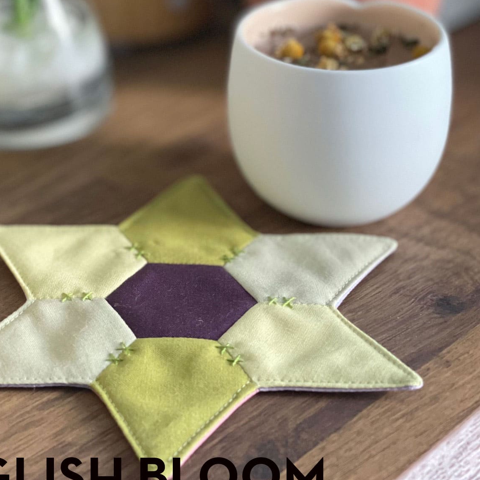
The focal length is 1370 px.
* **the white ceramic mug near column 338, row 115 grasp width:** 10 centimetres
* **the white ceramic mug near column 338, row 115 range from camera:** 58 centimetres
